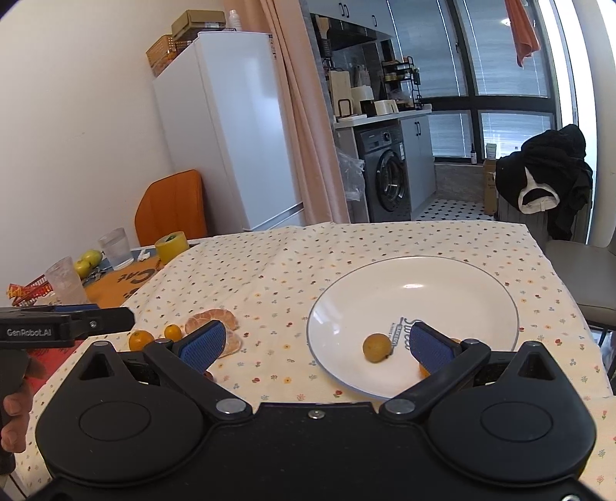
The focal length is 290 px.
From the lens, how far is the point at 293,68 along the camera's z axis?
1.104 m

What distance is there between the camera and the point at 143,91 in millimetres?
1093

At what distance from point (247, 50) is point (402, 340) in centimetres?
122.6

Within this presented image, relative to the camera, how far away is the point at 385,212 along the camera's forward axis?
1.894m

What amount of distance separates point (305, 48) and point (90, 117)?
108.0 cm

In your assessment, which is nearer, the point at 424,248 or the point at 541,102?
the point at 424,248

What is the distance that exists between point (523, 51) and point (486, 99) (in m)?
0.821

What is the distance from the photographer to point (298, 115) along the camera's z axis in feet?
3.890

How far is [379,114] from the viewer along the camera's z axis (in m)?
1.799

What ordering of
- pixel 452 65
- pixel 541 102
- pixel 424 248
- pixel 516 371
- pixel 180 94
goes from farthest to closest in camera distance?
pixel 452 65
pixel 541 102
pixel 180 94
pixel 424 248
pixel 516 371

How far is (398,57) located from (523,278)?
2.872 meters

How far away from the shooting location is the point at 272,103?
111.0 centimetres

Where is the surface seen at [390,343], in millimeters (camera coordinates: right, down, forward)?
(68, 82, 250)

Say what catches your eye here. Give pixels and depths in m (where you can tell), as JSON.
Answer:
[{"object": "white plate", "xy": [462, 277], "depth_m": 0.295}, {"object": "small yellow-brown fruit", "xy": [377, 347], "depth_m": 0.246}, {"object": "glasses", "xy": [115, 248]}]

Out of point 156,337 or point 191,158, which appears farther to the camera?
point 191,158

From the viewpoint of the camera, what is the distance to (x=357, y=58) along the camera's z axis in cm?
231.3

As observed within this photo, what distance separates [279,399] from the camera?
0.238 m

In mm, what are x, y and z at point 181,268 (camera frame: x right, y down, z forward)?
(-275, 27, 535)
